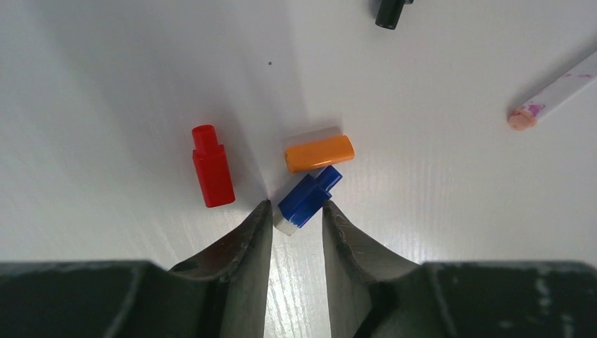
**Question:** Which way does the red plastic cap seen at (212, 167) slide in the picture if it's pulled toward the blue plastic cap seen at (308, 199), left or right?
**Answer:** Right

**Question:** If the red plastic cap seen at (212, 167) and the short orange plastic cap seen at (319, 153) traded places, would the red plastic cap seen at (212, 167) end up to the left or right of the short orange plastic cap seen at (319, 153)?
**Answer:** Right

